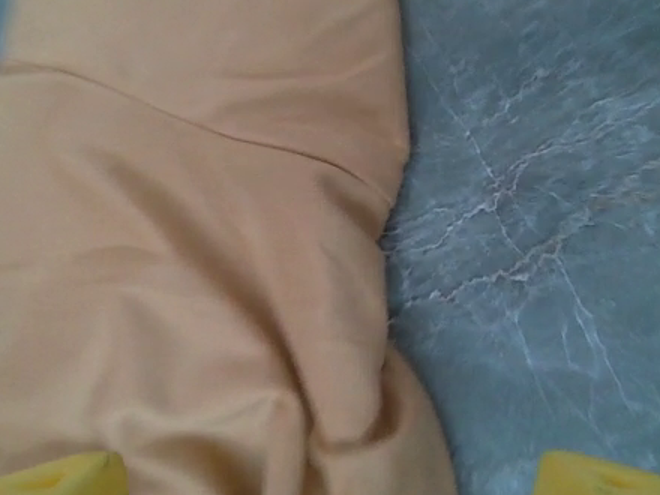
[INFO] the surface at (492, 306) camera range: 151 mm
[INFO] camera depth of the surface at (131, 455): 181 mm
[INFO] the surface at (363, 71) depth (from camera): 158 mm
[INFO] the surface at (105, 36) depth from viewpoint: 186 mm
[INFO] depth reading for the surface at (467, 332): 153 mm
[INFO] the surface at (413, 477) depth: 147 mm
[INFO] Euclidean distance the surface at (363, 71) to the surface at (144, 180): 77 mm
[INFO] distance camera to the surface at (144, 180): 184 mm
